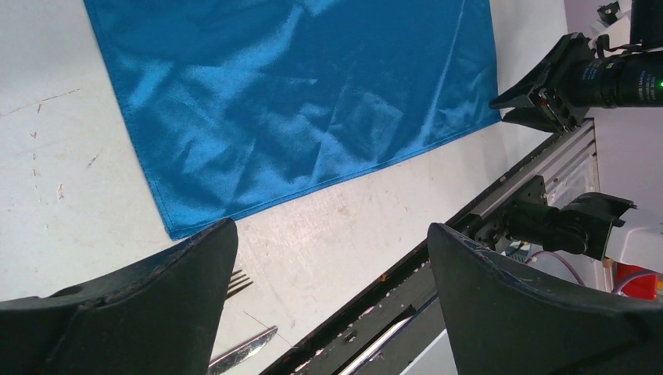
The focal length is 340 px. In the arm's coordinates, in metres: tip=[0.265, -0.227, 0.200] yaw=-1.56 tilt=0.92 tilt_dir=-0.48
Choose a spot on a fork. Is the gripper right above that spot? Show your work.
Fork: at (240, 281)
Where the gripper would land: (224, 190)
Error right in the picture: about 0.012 m
Error up in the picture: about -0.091 m
Picture right, in the arm's axes = (cos(yaw), sin(yaw)) = (cos(-1.56), sin(-1.56)) = (0.011, -1.000)
Picture up, in the arm's axes = (-sin(yaw), cos(yaw)) = (1.000, 0.011)
Move = error right * picture right + error up * picture up = 0.012 * (0.011, -1.000) + (-0.091) * (1.000, 0.011) = (-0.091, -0.013) m
Target = tip + move = (0.265, -0.227) + (-0.091, -0.013) = (0.174, -0.240) m
Distance to move = sqrt((-0.091)^2 + (-0.013)^2) = 0.092 m
Lined up (within 0.02 m)? 0.092 >= 0.02, so no
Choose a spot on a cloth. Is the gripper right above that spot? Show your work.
Cloth: at (284, 94)
Where the gripper would land: (224, 190)
Error right in the picture: about 0.061 m
Error up in the picture: about 0.091 m
Picture right, in the arm's axes = (cos(yaw), sin(yaw)) = (cos(-1.56), sin(-1.56)) = (0.011, -1.000)
Picture up, in the arm's axes = (-sin(yaw), cos(yaw)) = (1.000, 0.011)
Move = error right * picture right + error up * picture up = 0.061 * (0.011, -1.000) + 0.091 * (1.000, 0.011) = (0.092, -0.060) m
Target = tip + move = (0.265, -0.227) + (0.092, -0.060) = (0.357, -0.287) m
Distance to move = sqrt(0.092^2 + (-0.060)^2) = 0.110 m
Lined up (within 0.02 m)? 0.110 >= 0.02, so no
